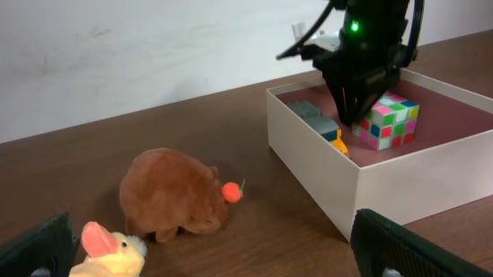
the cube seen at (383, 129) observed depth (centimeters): 39
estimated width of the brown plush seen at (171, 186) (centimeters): 10
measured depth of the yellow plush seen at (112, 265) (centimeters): 24
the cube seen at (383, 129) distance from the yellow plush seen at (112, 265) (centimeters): 36
